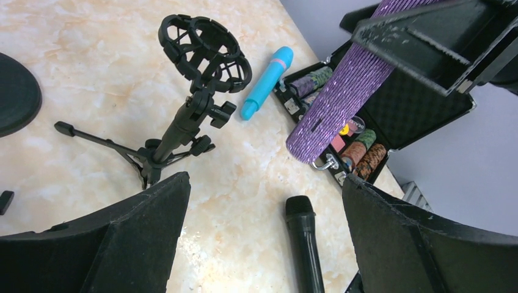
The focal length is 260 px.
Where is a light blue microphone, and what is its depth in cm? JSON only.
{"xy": [279, 65], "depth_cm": 55.4}
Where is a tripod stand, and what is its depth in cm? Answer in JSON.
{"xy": [153, 157], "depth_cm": 28.2}
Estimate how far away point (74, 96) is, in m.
0.336
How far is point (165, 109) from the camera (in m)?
0.403
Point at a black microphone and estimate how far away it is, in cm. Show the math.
Location: (299, 209)
Edges: (291, 246), (315, 243)
Size in the image = √((315 − 291)² + (246 − 243)²) = 24 px
Actual size ≈ 3.8 cm
Depth = focal length × actual size ÷ size in the image = 260 × 3.8 ÷ 24 = 41.2 cm
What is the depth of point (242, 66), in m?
0.291
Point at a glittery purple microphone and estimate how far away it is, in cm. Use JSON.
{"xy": [362, 71], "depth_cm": 20.8}
